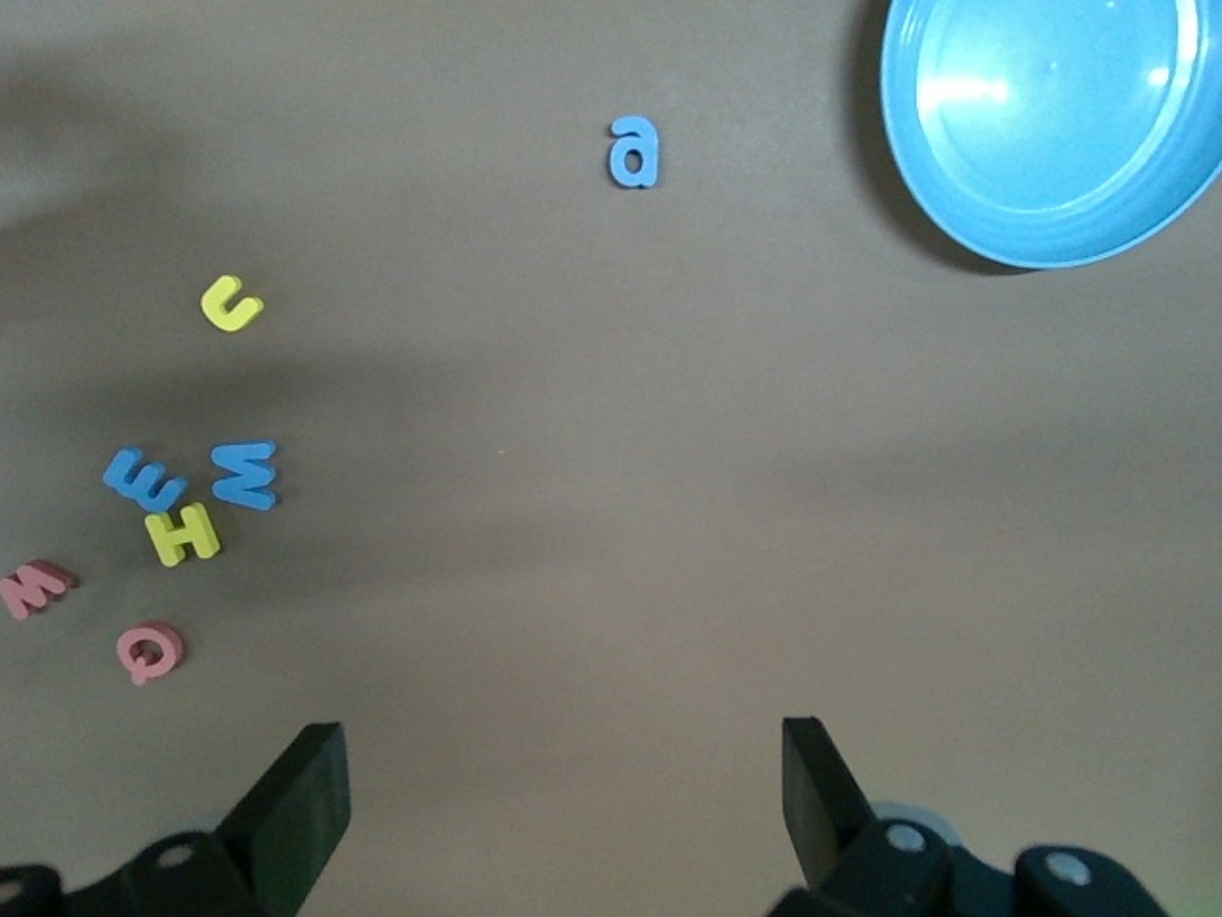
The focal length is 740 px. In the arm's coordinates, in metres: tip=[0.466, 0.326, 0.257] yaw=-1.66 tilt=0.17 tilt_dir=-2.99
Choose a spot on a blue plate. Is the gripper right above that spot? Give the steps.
Blue plate: at (1054, 125)
Going straight down, the gripper lands at: (571, 439)
Error right in the picture ≈ 0.254 m
Error up in the picture ≈ 0.162 m
Picture right, in the arm's axes = (cos(yaw), sin(yaw)) = (cos(-1.66), sin(-1.66)) = (-0.089, -0.996)
Picture up, in the arm's axes = (-sin(yaw), cos(yaw)) = (0.996, -0.089)
Move = error right × picture right + error up × picture up = 0.254 × (-0.089, -0.996) + 0.162 × (0.996, -0.089) = (0.139, -0.267) m
Goal = tip + move = (0.466, 0.326) + (0.139, -0.267) = (0.605, 0.059) m
Distance to move = √(0.139² + (-0.267)²) = 0.301 m
Lined up (within 0.02 m)? 0.301 ≥ 0.02, so no
